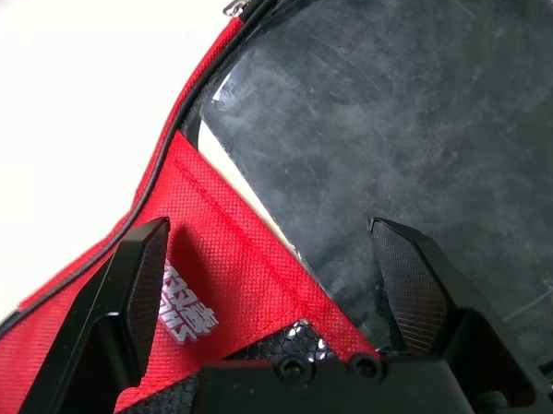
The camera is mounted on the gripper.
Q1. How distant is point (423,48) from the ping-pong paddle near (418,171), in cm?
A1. They're about 4.6 cm apart.

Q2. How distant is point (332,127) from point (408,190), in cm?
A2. They're about 3.6 cm apart.

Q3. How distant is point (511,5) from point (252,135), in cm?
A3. They're about 9.9 cm apart.

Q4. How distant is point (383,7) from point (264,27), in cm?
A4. They're about 4.5 cm apart.

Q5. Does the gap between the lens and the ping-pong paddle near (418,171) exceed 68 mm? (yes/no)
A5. yes

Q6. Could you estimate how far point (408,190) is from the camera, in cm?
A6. Somewhere near 13.1 cm.

